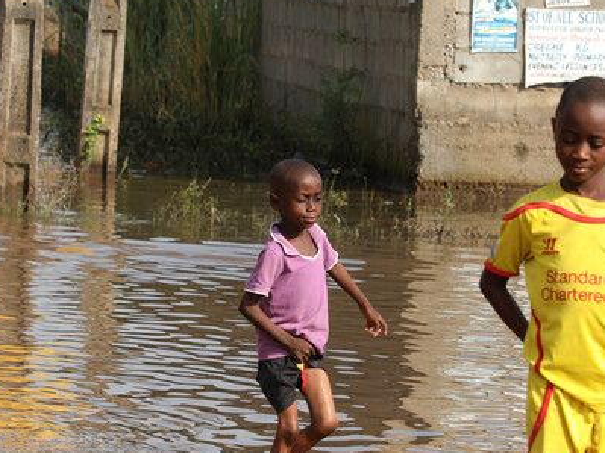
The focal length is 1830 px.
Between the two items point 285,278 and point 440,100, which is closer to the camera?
point 285,278

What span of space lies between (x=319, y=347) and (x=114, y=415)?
1.37 m

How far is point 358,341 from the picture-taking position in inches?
352

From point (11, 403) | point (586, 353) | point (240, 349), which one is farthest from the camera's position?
point (240, 349)

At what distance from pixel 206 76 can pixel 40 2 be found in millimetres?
4794

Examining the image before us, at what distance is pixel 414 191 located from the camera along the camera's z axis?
13996 mm

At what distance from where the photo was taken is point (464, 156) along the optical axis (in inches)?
552

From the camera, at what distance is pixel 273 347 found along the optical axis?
6088 mm

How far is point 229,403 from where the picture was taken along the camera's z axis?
748 cm

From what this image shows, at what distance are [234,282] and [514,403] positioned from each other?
300 centimetres

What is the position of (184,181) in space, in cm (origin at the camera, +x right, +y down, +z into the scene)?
(-99, -38, 1521)

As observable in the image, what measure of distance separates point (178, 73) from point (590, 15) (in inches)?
191

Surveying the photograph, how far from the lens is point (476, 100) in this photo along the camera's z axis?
45.8 ft

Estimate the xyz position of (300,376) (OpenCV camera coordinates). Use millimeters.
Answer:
(-6, 497, 6101)

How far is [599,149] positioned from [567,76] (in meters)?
9.44

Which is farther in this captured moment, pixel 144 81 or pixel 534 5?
pixel 144 81

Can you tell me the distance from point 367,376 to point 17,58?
5465 mm

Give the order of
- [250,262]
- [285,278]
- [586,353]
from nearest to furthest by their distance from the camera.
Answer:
1. [586,353]
2. [285,278]
3. [250,262]

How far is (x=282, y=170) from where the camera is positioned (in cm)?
592

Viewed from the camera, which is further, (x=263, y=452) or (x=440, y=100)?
(x=440, y=100)

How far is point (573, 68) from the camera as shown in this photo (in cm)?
1389

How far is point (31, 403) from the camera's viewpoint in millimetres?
7262

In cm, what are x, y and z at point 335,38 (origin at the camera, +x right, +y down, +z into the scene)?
(29, -164, 1592)
